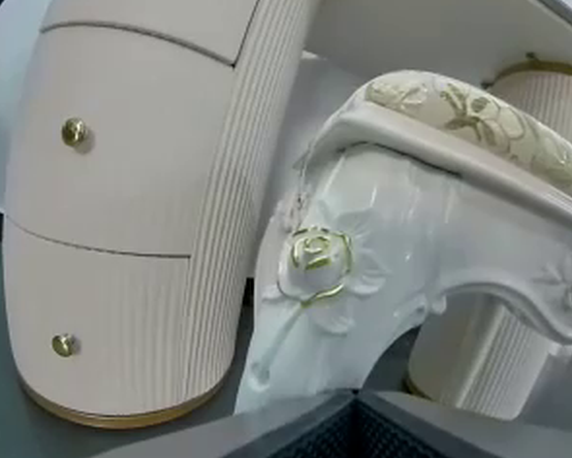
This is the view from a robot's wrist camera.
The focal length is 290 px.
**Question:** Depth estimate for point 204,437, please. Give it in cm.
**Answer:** 7.7 centimetres

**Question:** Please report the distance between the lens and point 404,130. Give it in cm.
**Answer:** 10.1 centimetres

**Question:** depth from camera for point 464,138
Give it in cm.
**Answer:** 10.3 centimetres

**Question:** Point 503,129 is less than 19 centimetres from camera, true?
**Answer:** yes

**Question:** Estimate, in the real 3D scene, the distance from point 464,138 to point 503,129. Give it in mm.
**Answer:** 20 millimetres

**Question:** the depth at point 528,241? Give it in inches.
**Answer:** 4.3 inches

